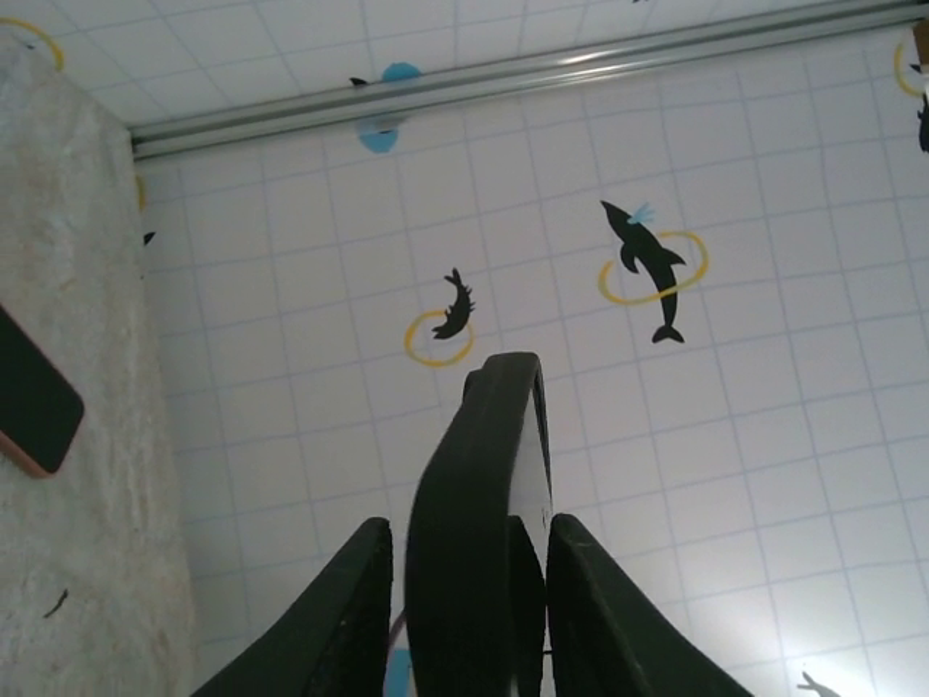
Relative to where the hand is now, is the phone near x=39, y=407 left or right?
left

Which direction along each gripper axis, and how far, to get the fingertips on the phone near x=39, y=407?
298 mm left, then 143 mm down, then 260 mm forward

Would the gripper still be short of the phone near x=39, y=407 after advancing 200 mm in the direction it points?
yep

